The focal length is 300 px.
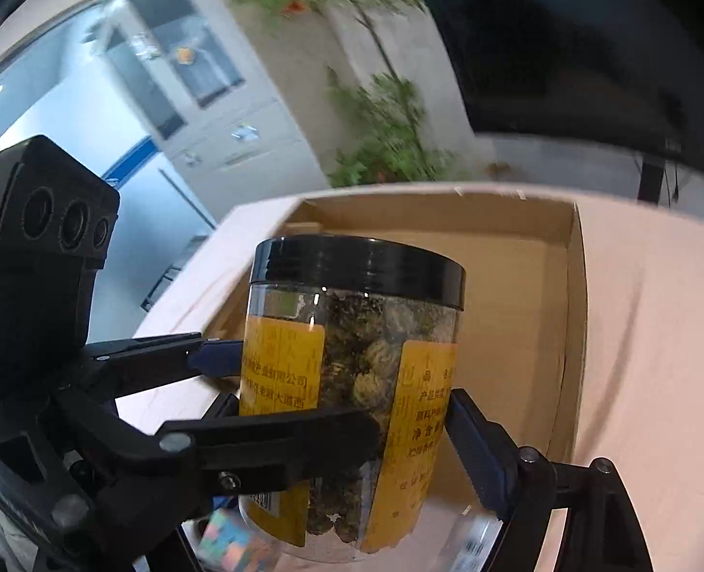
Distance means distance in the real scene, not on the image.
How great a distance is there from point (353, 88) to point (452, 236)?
873 mm

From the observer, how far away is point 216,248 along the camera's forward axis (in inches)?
28.16

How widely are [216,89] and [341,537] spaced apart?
3.817 ft

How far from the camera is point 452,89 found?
0.79m

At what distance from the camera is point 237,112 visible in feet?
2.78

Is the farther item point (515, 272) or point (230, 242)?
point (230, 242)

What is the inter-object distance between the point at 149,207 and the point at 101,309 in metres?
0.62

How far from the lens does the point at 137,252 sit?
51.47 inches

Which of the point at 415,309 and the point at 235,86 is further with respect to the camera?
the point at 235,86

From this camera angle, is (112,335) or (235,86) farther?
(112,335)

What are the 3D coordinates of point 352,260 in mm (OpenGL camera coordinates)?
(0, 7, -86)

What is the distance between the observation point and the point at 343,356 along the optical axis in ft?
0.28

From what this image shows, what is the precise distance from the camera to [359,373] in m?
0.08

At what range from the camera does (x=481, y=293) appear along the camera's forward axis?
0.32m

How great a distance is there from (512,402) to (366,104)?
1.04m

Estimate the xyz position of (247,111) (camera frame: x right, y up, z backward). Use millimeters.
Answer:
(-339, 593, -829)

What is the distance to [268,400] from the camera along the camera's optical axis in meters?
0.09

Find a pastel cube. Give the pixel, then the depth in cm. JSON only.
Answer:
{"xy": [230, 549], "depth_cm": 19.4}
